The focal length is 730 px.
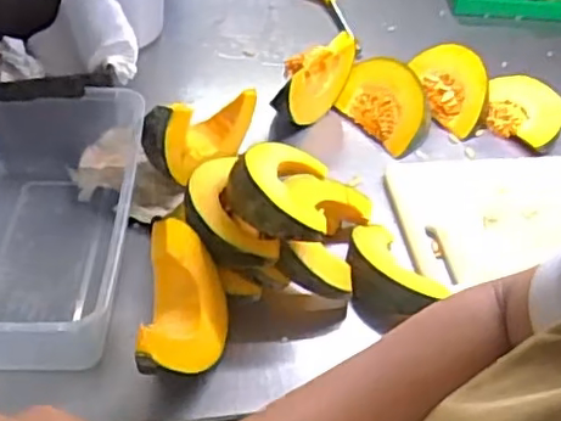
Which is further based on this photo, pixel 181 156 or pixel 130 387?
pixel 181 156

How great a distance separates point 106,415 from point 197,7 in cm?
63.3

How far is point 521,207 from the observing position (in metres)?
0.715

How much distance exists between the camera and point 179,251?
1.817 ft

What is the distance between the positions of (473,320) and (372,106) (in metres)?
0.483

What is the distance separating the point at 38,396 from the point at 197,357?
129 mm

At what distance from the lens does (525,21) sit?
3.404ft

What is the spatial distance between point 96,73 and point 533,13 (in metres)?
0.652

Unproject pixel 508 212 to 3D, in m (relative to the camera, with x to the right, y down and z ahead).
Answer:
(0.227, 0.002, 0.710)

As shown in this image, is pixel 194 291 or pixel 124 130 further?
pixel 124 130

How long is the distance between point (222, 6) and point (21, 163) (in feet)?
1.347

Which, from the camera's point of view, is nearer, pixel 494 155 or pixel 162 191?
pixel 162 191

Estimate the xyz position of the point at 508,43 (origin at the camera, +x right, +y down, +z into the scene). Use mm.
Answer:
(318, -234, 1008)

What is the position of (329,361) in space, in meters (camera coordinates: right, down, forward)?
(0.039, 0.123, 0.583)

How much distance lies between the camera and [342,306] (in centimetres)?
61.6

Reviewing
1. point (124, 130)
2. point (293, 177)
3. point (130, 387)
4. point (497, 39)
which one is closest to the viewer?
point (130, 387)

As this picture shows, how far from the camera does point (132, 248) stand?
0.661 metres

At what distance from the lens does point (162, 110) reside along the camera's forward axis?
64.0 centimetres

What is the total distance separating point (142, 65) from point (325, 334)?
47.0cm

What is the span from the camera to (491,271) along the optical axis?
2.138ft

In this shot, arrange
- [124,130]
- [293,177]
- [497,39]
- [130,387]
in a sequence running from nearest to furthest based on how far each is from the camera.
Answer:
[130,387]
[293,177]
[124,130]
[497,39]

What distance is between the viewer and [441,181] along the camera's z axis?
749 millimetres

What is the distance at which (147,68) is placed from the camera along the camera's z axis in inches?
35.84
